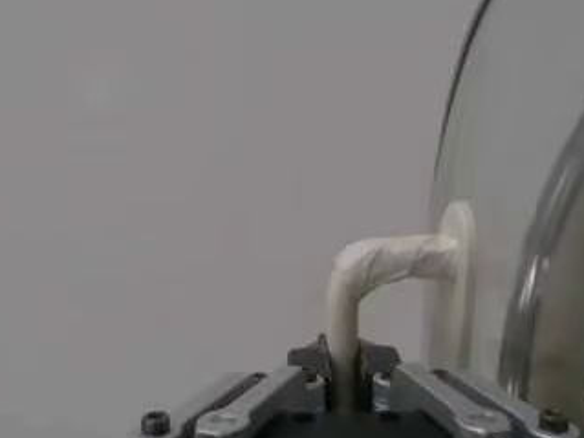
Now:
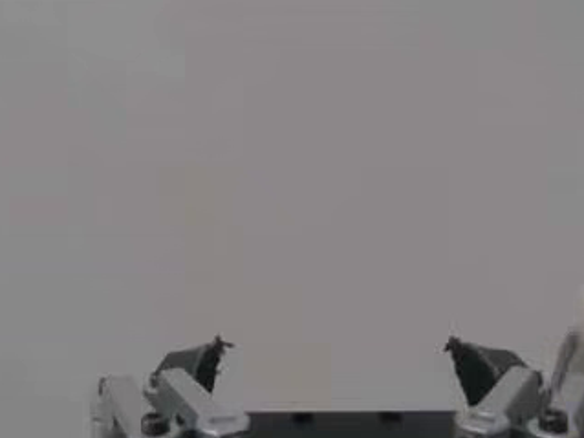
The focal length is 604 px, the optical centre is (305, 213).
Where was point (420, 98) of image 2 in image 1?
[281, 136]
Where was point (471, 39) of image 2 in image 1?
[310, 52]
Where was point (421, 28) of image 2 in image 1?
[254, 61]
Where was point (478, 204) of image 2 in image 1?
[383, 221]
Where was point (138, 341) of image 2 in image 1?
out of view
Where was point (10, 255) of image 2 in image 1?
out of view
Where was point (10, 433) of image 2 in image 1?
out of view
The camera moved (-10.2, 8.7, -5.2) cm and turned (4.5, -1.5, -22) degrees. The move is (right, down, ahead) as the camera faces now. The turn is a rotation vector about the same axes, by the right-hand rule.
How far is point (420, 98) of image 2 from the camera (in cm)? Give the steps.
Same point in image 1: (281, 136)
Lens distortion: small
With the camera's turn undone = (281, 136) rotated by (-4.5, 1.5, 22) degrees = (318, 182)
Parallax in x = 318 − 420 = -102 px
Pixels from centre = 318 − 305 = 13 px
Depth = (focal length × move right − pixels from centre × move ahead) ÷ parallax = (604 × (-10.2) − 13 × (-5.2)) ÷ (-102) = (-6160.8 − (-67.6)) ÷ (-102) = -6093.2 ÷ (-102) = 59.7 cm
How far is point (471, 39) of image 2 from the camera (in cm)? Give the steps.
Same point in image 1: (310, 52)
Lens distortion: small
With the camera's turn undone = (310, 52) rotated by (-4.5, 1.5, 22) degrees = (375, 117)
Parallax in x = 375 − 471 = -96 px
Pixels from centre = 375 − 305 = 70 px
Depth = (focal length × move right − pixels from centre × move ahead) ÷ parallax = (604 × (-10.2) − 70 × (-5.2)) ÷ (-96) = (-6160.8 − (-364)) ÷ (-96) = -5796.8 ÷ (-96) = 60.4 cm
